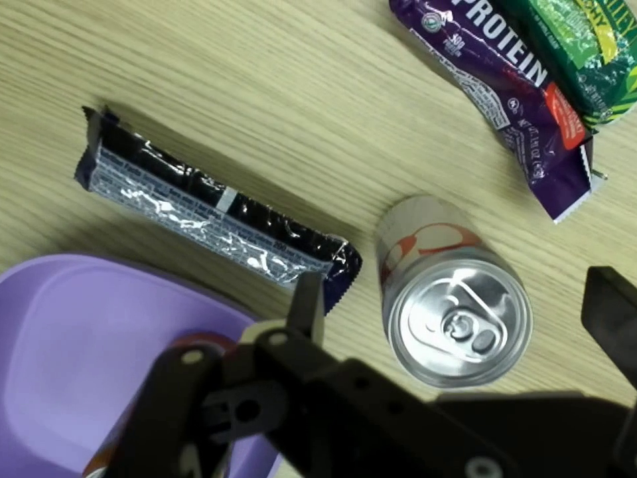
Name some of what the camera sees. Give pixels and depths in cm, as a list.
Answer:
- purple wrapped bar (504, 93): 23.0 cm
- dark wrapped bar (213, 222): 25.9 cm

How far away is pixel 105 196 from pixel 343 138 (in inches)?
5.07

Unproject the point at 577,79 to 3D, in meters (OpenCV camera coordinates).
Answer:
(0.125, -0.077, 0.223)

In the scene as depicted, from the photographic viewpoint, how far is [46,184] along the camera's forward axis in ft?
0.92

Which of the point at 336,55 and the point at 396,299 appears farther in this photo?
the point at 336,55

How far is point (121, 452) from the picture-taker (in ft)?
0.27

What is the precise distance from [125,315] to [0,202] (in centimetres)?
9.1

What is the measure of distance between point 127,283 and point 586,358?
0.28m

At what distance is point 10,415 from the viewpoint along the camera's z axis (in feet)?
1.06

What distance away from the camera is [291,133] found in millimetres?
262

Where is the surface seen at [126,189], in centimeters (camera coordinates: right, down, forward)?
(-9.8, -2.5, 25.8)

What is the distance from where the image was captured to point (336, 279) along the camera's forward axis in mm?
267

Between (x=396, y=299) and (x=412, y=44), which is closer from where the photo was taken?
(x=396, y=299)

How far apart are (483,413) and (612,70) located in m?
0.20

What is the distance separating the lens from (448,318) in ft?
0.58

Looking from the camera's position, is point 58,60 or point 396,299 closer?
point 396,299

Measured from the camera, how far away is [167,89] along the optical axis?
260 millimetres

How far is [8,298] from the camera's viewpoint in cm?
28.2
